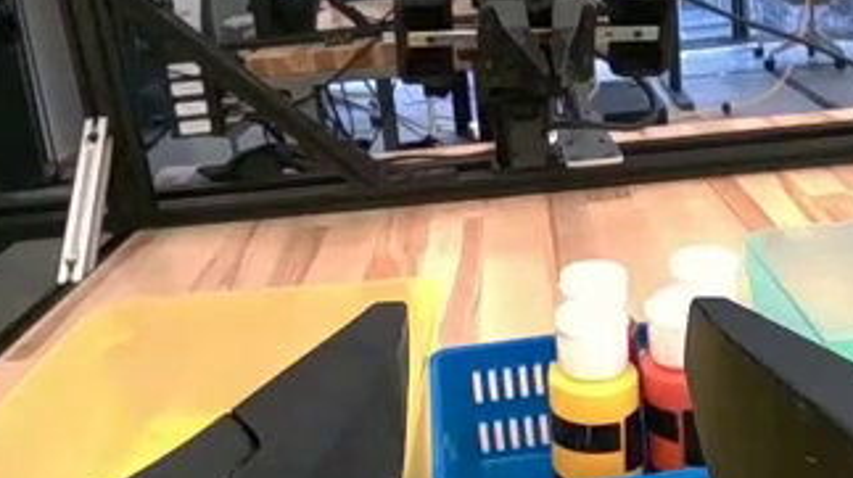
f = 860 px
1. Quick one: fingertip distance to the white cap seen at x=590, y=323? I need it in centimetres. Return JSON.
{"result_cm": 21}
